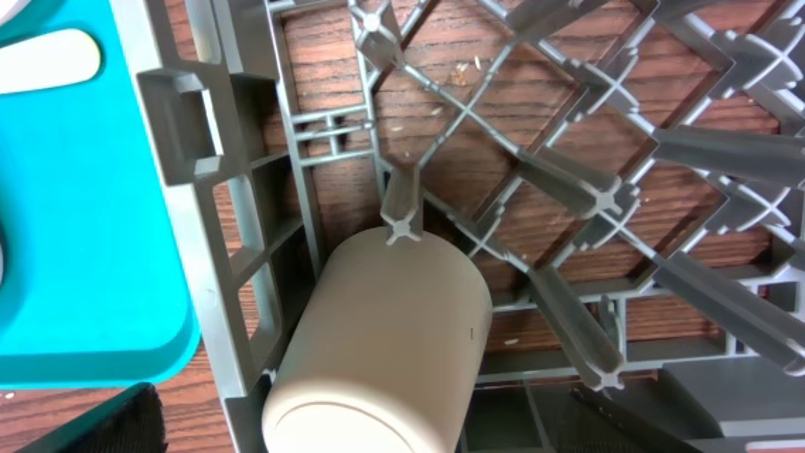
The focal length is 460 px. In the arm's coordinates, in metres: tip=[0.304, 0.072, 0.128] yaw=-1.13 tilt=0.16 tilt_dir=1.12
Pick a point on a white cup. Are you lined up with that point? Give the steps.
White cup: at (368, 399)
Where the gripper would land: (377, 300)
Error right in the image ≈ 0.000 m
Error up in the image ≈ -0.016 m
Image right, in the arm's axes = (cos(yaw), sin(yaw)) = (cos(-1.13), sin(-1.13)) = (0.427, -0.904)
Image up, in the arm's axes = (-sin(yaw), cos(yaw)) = (0.904, 0.427)
Move = error right × image right + error up × image up = 0.000 × (0.427, -0.904) + (-0.016) × (0.904, 0.427) = (-0.014, -0.007) m
New position = tip + move = (0.304, 0.072) + (-0.014, -0.007) = (0.290, 0.065) m
Distance to move = √((-0.014)² + (-0.007)²) = 0.016 m
Lined up (within 0.02 m)? 0.016 < 0.02, so yes
